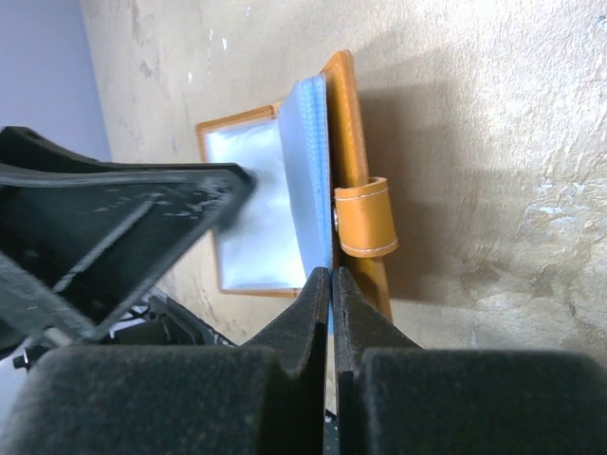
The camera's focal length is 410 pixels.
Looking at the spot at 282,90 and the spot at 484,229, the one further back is the spot at 282,90.
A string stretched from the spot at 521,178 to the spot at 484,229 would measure 22 millimeters.
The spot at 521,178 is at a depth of 120 millimeters.
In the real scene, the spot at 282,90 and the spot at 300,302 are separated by 147 millimeters, point to point.
